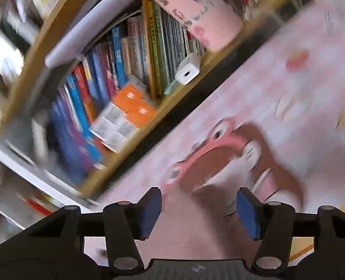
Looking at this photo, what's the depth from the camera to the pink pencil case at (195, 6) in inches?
14.7 inches
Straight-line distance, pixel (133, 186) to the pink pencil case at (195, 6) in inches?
13.1 inches
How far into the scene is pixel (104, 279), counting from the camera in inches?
2.0 inches
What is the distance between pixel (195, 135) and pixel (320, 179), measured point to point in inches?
8.8 inches
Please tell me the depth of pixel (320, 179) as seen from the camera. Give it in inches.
6.3 inches
